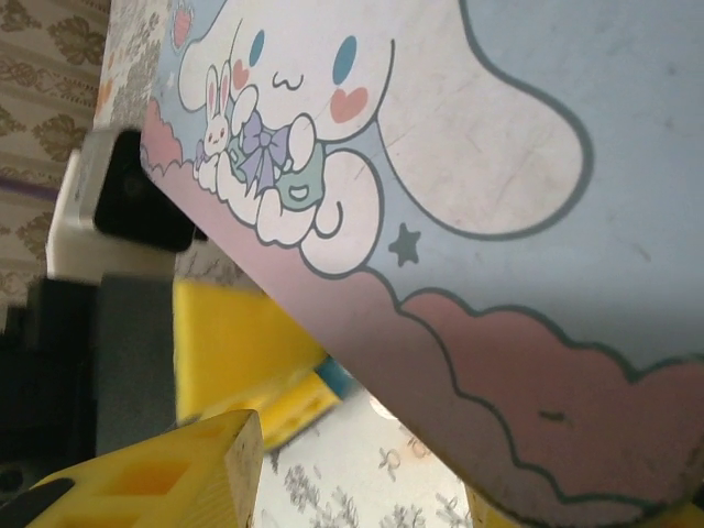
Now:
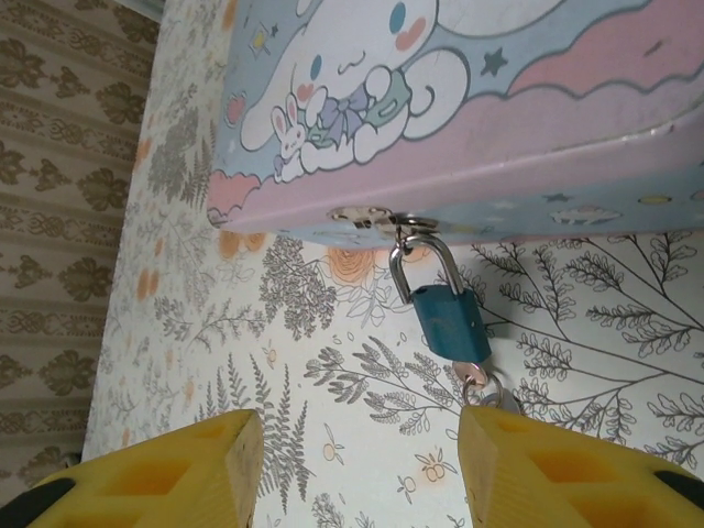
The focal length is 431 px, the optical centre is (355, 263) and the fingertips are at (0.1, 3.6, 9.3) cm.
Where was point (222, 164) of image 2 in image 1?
[160, 96]
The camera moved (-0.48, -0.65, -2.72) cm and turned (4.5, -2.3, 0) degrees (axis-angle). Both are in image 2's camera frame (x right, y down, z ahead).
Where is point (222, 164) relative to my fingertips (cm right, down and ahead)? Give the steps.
In image 1: (160, 96)
Lens distortion: small
Corrected for the turn = (160, 96) rotated by (-4.5, 2.3, 0) degrees = (185, 136)
Shift in x = 185 - 222 = -37 px
Pixels from centre = 185 - 355 = -170 px
Depth = (focal length · move right - pixels from centre · move ahead) / shift = (431 · (-0.48) - (-170) · (-2.72)) / (-37) = (-206.88 - 462.4) / (-37) = -669.28 / (-37) = 18.1 cm
Right of the camera = (x - centre x) · depth / focal length = (222 - 355) · 18.1 / 431 = -5.6 cm
Down from the camera = (y - centre y) · depth / focal length = (164 - 263) · 18.1 / 431 = -4.2 cm
From the fingertips = (right, down, depth) - fingertips = (-5.6, -4.2, 18.1) - (0.1, 3.6, 9.3) = (-5.7, -7.8, 8.8) cm
Between the fingers? no
